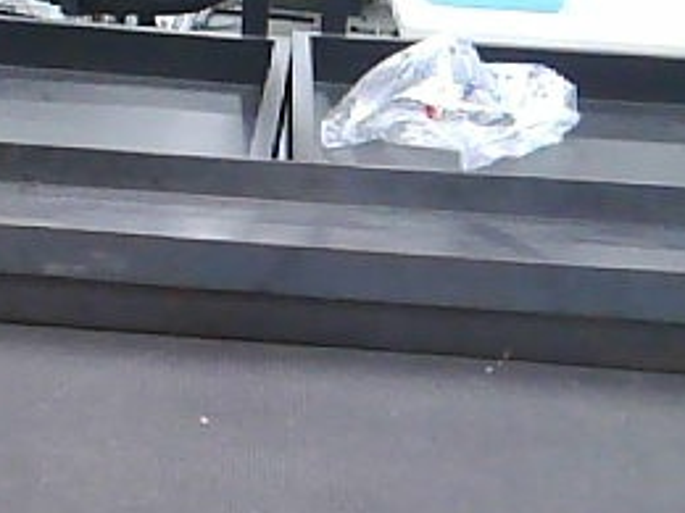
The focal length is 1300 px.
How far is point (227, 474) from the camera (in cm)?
76.7
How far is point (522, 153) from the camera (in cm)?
152.4
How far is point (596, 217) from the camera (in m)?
1.146
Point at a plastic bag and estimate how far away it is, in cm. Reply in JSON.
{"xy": [428, 98], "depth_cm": 158.8}
